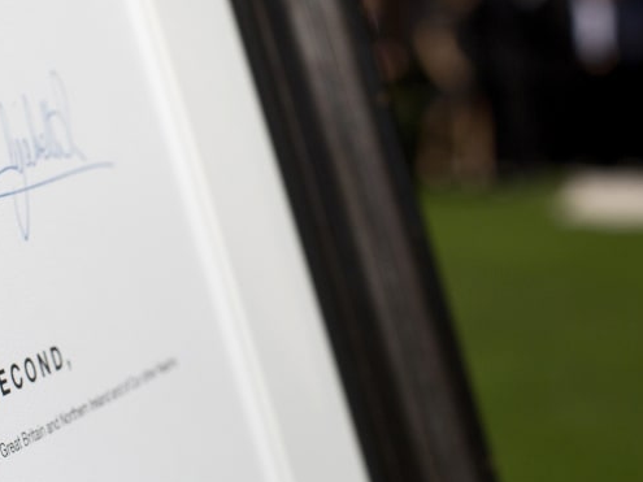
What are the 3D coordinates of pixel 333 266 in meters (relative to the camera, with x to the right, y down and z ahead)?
(0.01, 0.01, 0.69)

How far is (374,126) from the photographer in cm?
70

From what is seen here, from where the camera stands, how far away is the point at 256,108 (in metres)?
0.69

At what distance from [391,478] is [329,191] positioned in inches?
5.4

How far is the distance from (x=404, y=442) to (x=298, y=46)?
0.63ft

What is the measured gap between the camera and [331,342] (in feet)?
2.30

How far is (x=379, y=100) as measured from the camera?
705mm

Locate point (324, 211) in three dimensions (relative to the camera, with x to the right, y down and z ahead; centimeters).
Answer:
(0, -1, 70)

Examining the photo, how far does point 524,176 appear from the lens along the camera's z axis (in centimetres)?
1073

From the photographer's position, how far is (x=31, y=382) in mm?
539

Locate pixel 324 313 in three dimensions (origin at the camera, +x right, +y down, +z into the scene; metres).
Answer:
(0.00, 0.03, 0.70)

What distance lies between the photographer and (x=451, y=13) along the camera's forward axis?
36.2 feet

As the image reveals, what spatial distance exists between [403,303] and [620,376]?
4041mm

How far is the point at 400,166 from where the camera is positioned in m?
0.71

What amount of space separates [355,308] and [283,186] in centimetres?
7

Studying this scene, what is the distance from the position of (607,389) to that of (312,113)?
3.93 metres

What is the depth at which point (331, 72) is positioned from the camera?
27.2 inches

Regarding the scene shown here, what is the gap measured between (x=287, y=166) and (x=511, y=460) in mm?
3250
